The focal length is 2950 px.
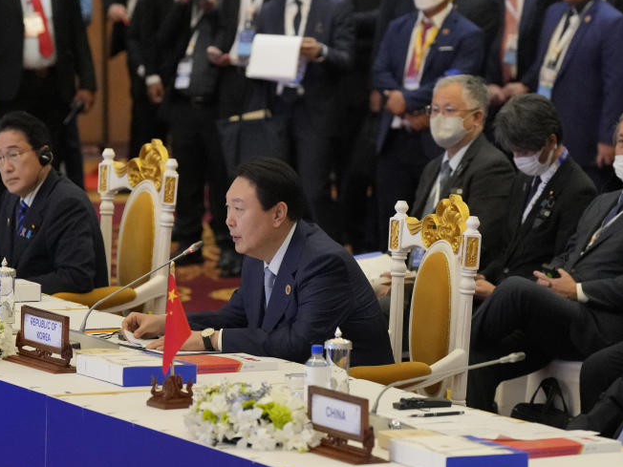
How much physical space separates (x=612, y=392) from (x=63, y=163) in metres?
10.2

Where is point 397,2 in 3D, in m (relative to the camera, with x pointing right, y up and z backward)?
(0.41, 1.11, -14.13)

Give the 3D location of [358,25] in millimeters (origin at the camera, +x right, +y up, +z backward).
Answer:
(243, 1071, -15152)

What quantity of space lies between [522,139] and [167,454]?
15.2ft

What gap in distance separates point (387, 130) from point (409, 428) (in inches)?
310

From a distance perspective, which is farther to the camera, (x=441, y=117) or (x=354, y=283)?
(x=441, y=117)

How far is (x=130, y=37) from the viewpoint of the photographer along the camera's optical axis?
16.3m

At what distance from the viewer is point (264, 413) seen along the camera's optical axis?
17.9 ft

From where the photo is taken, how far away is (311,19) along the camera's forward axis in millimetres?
13897

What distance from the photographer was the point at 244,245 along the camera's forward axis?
25.2ft

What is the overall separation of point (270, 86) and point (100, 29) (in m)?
7.94

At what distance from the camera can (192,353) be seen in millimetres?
7457

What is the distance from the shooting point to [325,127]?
46.1 ft

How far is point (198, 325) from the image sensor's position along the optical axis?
8.10m

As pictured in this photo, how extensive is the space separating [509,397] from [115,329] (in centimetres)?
216

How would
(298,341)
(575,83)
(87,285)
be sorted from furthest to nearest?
(575,83) → (87,285) → (298,341)

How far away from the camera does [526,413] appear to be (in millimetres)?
9051

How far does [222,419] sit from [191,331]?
6.25 ft

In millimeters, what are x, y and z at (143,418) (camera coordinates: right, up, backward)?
(-336, -371, -5903)

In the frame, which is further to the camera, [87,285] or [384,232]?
[384,232]

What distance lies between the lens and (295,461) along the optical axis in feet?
17.5

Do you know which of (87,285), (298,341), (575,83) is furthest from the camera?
(575,83)

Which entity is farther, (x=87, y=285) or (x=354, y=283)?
(x=87, y=285)
